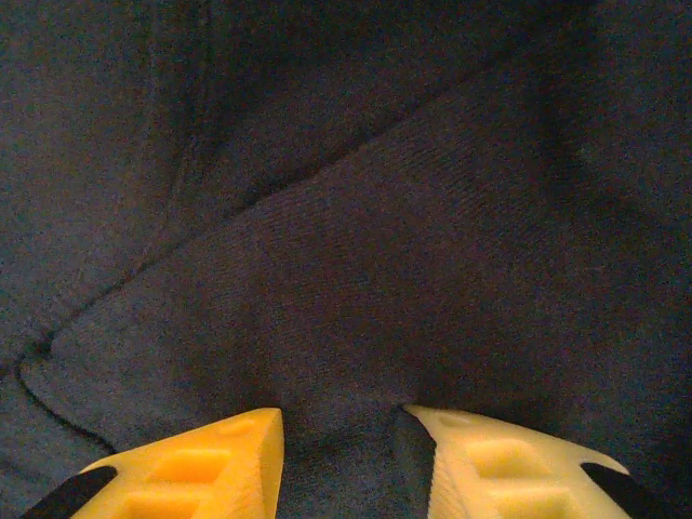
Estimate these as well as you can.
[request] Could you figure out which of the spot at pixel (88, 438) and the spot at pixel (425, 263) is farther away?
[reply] the spot at pixel (88, 438)
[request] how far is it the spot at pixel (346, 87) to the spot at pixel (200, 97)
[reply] 1.0 in
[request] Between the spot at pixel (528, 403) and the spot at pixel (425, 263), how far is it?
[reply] 1.4 in
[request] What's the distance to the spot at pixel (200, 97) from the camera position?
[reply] 2.8 in
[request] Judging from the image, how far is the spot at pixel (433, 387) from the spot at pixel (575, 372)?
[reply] 1.0 in
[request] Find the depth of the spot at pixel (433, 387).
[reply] 3.2 in
